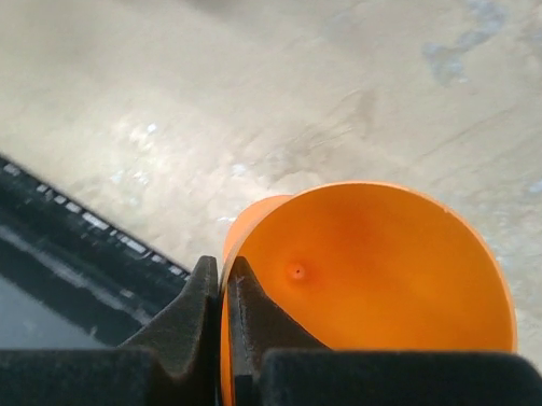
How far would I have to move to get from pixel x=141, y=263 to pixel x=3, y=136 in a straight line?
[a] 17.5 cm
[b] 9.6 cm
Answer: a
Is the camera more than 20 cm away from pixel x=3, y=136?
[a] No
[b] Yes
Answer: b
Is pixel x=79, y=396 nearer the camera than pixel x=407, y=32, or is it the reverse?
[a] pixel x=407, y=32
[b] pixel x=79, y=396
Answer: b
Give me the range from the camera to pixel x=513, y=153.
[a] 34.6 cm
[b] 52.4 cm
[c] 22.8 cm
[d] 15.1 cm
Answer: a
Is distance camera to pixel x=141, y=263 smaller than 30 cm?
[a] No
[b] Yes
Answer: a
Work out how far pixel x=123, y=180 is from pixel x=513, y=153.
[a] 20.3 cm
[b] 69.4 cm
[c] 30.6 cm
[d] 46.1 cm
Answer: c
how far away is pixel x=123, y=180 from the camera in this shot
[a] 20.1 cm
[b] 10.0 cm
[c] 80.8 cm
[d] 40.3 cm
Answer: d
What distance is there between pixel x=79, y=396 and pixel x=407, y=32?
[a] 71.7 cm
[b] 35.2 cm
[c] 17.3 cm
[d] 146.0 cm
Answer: b
